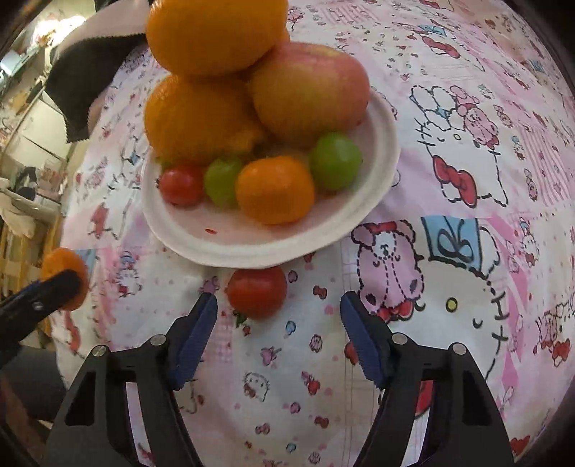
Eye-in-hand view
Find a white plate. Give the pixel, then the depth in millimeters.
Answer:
<335, 220>, 112 mm
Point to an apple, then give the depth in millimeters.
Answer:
<308, 89>, 98 mm
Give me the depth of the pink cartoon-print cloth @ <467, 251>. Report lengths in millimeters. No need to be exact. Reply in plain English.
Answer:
The camera is 101 mm from the pink cartoon-print cloth @ <467, 251>.
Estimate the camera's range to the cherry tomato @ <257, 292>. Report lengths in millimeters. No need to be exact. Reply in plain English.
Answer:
Roughly 113 mm.
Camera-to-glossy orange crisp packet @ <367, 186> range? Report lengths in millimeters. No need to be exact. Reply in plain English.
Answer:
I can't find the glossy orange crisp packet in this picture.
